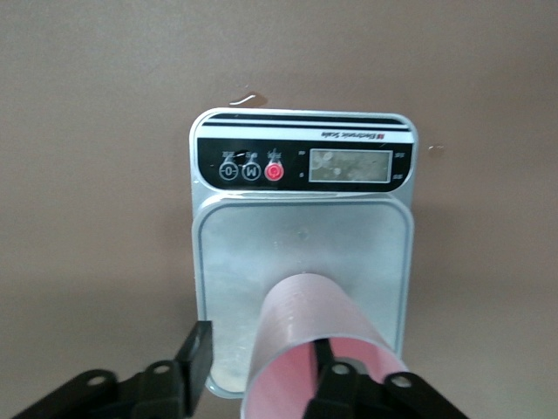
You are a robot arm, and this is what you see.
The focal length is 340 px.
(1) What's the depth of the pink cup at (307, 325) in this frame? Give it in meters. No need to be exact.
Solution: 0.15m.
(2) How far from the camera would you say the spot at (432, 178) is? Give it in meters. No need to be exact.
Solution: 0.25m.
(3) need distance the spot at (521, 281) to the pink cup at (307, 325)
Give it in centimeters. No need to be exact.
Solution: 23cm.
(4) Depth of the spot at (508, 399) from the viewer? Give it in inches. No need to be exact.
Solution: 12in.
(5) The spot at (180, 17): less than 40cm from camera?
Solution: Yes.
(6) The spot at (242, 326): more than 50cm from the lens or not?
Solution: No.
